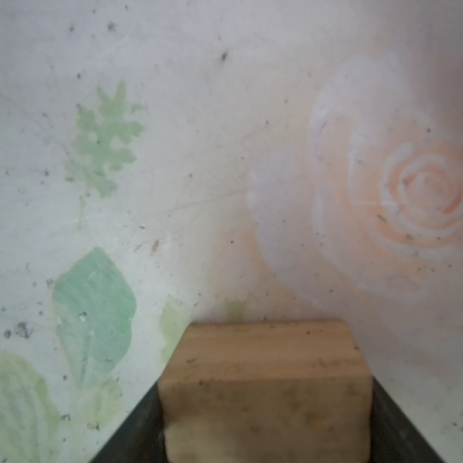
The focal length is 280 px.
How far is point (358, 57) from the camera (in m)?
0.087
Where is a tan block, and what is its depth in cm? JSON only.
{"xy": [265, 350], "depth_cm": 8.8}
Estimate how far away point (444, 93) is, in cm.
9.0
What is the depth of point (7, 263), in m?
0.099
